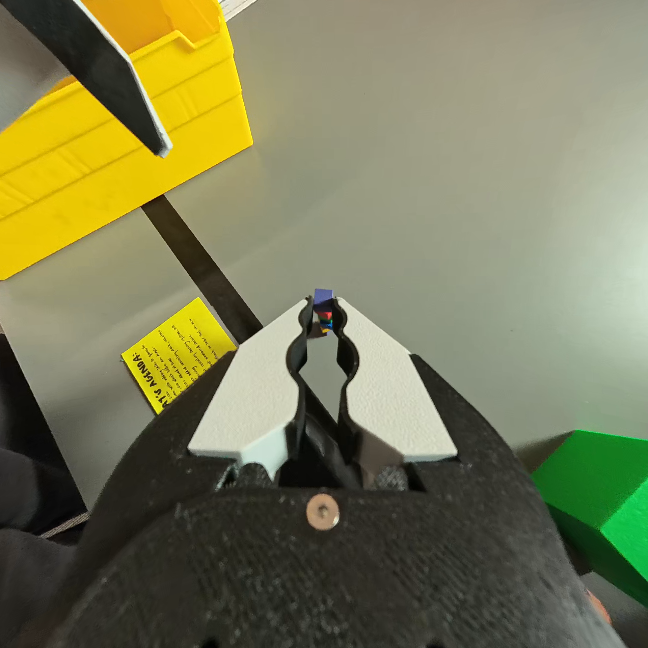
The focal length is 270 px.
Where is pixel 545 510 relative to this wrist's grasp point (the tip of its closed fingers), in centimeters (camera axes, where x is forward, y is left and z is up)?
(-9.9, -4.4, -5.1)

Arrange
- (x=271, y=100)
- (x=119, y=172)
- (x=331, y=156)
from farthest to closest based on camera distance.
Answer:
(x=271, y=100) > (x=331, y=156) > (x=119, y=172)

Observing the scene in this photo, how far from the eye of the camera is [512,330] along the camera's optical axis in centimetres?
21.3

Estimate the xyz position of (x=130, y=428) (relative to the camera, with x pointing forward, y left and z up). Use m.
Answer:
(0.211, 0.151, -0.081)

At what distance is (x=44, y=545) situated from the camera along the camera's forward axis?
191 mm

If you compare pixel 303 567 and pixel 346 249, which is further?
pixel 346 249

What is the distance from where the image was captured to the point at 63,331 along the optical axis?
23.4 centimetres

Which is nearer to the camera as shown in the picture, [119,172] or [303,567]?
[303,567]

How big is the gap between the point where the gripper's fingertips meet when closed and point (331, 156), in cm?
18.6

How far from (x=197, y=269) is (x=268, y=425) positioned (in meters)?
0.21

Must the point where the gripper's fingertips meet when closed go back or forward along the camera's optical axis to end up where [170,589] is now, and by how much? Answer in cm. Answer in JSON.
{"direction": "back", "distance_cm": 11.2}

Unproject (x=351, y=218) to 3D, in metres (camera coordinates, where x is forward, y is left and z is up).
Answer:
(0.246, -0.025, 0.095)

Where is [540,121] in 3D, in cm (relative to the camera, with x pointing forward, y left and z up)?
(25.9, -20.7, 19.3)

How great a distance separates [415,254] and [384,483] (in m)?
0.21

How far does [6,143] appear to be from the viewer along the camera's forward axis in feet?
0.55

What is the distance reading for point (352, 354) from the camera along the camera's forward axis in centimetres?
9.8

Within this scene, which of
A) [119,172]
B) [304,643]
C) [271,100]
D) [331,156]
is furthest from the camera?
[271,100]

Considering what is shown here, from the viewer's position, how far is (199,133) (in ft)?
0.76

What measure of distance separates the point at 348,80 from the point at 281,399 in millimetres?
350

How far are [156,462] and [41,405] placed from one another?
24.9 cm

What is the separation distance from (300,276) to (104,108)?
0.17 metres

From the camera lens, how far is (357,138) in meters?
0.27

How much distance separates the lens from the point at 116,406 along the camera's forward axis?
0.22 metres

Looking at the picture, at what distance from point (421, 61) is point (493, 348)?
30.7cm

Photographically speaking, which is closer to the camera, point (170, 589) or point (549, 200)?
point (170, 589)

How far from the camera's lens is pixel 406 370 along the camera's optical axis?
0.285ft

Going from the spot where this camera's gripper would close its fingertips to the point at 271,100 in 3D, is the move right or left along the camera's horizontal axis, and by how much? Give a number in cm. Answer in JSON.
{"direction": "left", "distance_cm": 5.5}
